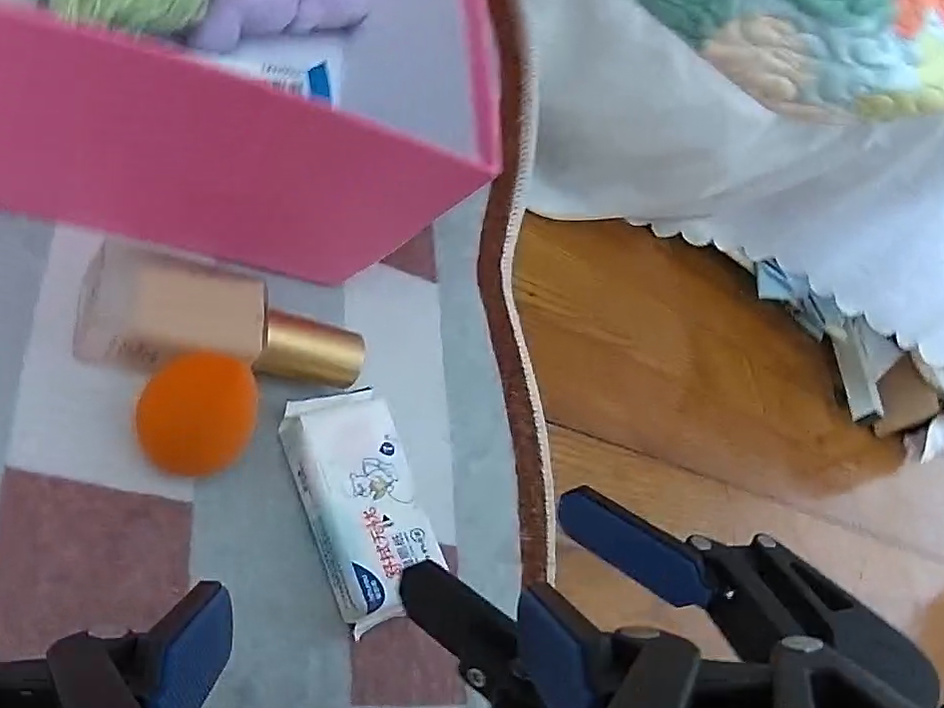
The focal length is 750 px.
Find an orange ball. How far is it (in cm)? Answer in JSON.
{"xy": [196, 412], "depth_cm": 23.4}
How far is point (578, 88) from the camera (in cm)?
38.0
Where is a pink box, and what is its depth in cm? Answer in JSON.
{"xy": [84, 108], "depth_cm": 20.1}
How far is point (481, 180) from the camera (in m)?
0.247
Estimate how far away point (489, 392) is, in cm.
36.8
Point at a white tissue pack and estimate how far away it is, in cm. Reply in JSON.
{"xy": [368, 512], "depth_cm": 27.2}
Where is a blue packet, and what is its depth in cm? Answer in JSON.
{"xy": [308, 73], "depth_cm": 32.5}
